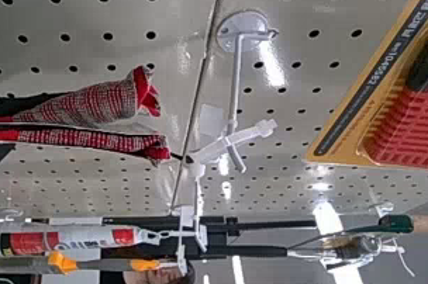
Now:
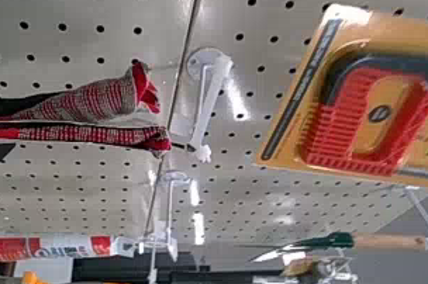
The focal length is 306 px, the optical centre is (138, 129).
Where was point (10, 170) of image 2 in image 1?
[23, 157]
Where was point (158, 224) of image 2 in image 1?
[185, 211]
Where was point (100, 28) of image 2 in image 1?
out of view
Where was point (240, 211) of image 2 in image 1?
[274, 185]
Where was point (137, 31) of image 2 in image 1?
out of view
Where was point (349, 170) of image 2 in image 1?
out of view
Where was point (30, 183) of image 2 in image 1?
[46, 167]
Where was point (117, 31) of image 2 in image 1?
out of view
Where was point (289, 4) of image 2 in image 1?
out of view
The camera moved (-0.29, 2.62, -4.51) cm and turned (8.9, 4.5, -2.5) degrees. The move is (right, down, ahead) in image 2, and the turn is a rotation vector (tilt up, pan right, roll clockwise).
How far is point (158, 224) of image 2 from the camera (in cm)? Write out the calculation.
Match in image 1: (185, 211)
Lens distortion: small
With the camera's turn undone = (185, 211) rotated by (-8.9, -4.5, 2.5) degrees = (158, 265)
Shift in y = 265 - 224 = 41 px
Pixels from centre = 265 - 129 = 136 px
Depth = (focal length * move down - pixels from centre * move ahead) / shift = (306 * 2.62 - 136 * (-4.51)) / 41 = (801.72 - (-613.36)) / 41 = 1415.08 / 41 = 34.5 cm
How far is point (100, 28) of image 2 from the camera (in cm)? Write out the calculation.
Match in image 1: out of view, so can't triangulate
Depth: about 23.9 cm
